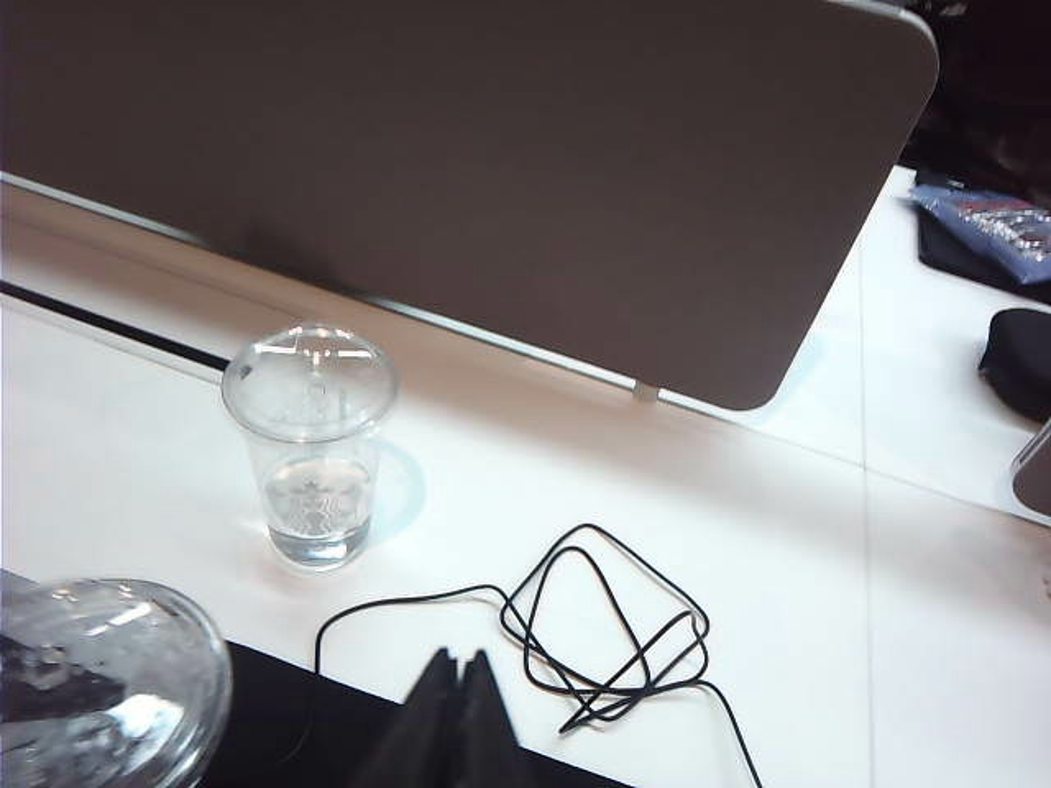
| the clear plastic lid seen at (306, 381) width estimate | 93 millimeters |
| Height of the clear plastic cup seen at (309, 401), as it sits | 151 millimeters |
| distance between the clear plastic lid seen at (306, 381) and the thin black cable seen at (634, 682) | 275 millimeters |
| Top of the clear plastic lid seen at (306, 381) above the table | 151 millimeters |
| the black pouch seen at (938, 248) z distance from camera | 968 millimeters |
